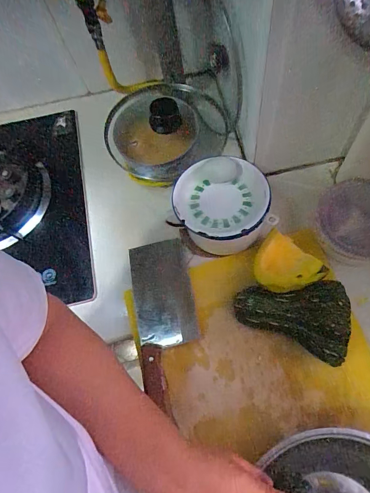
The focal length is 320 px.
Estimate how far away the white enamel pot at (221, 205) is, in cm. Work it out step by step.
Edge pixels: (166, 219), (277, 219)
True size ≈ 18.8 cm
Size in the image = 277 − 166 = 111 px
Depth = focal length × true size / size in the image = 320 × 18.8 / 111 = 54.2 cm
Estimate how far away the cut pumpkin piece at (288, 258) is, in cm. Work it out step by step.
Edge pixels: (267, 234), (325, 277)
True size ≈ 10.8 cm
Size in the image = √((325 − 267)² + (277 − 234)²) = 72 px
Depth = focal length × true size / size in the image = 320 × 10.8 / 72 = 48.0 cm
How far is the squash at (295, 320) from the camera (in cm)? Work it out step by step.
Edge pixels: (233, 297), (347, 352)
True size ≈ 18.6 cm
Size in the image = √((347 − 233)² + (352 − 297)²) = 127 px
Depth = focal length × true size / size in the image = 320 × 18.6 / 127 = 46.9 cm
